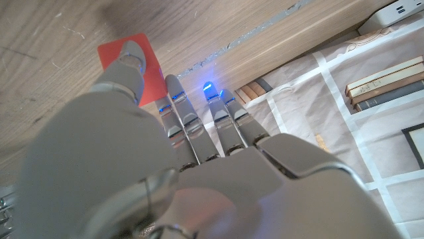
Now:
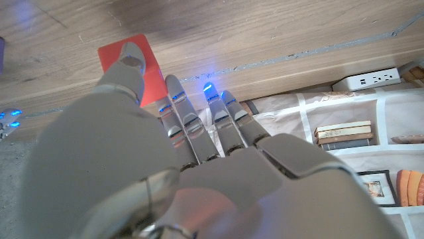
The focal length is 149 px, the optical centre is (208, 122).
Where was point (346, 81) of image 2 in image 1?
[377, 17]
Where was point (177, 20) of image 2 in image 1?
[138, 9]
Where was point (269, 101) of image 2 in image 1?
[282, 72]
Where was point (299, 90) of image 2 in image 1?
[315, 48]
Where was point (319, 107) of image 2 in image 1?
[345, 60]
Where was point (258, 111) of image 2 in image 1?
[271, 87]
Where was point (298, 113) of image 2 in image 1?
[319, 75]
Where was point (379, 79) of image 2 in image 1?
out of view
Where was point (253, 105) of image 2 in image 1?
[264, 82]
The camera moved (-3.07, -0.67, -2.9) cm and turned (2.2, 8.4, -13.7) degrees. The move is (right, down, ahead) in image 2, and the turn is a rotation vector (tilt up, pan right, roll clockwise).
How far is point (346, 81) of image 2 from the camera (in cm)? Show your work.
Same point in image 1: (377, 17)
Lens distortion: small, but non-square pixels can throw off triangulation
Estimated depth ~ 45.6 cm
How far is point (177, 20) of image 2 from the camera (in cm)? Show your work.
Same point in image 1: (138, 9)
Lens distortion: small, but non-square pixels can throw off triangulation
Estimated depth ~ 17.8 cm
